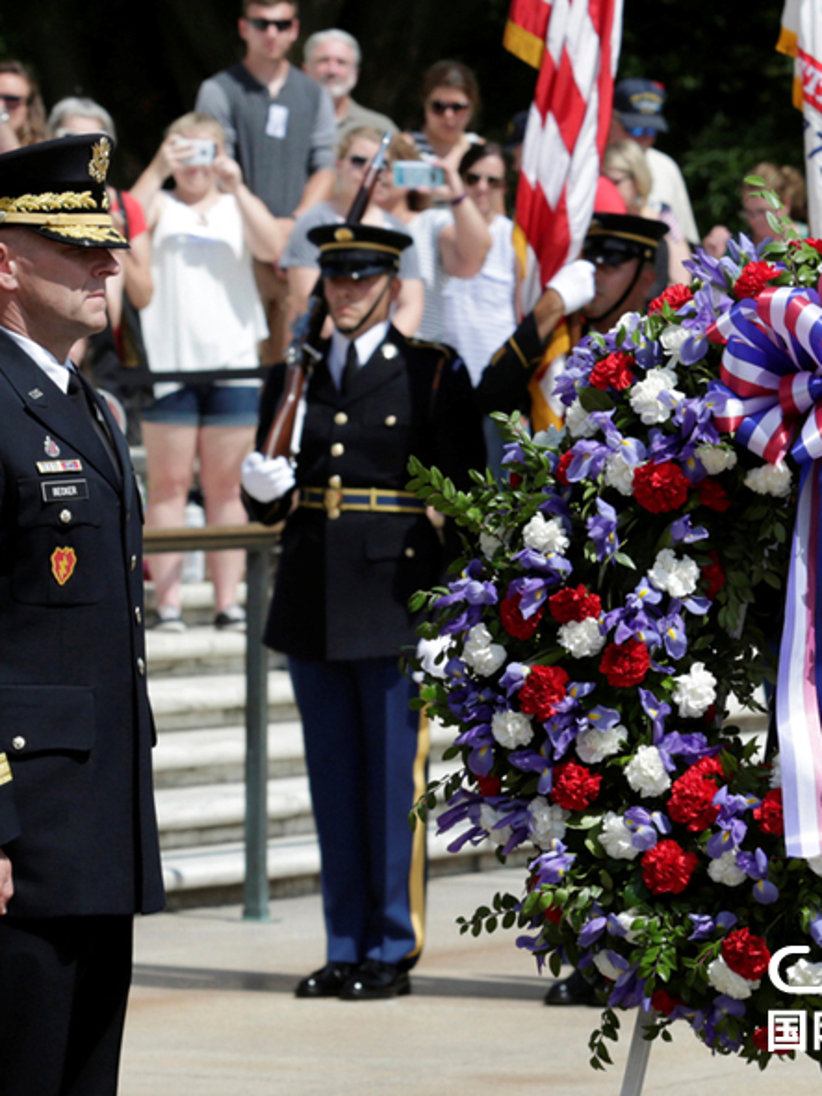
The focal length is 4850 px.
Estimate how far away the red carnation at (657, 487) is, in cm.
817.2
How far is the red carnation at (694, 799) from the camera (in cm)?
811.7
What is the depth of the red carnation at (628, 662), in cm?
818.0
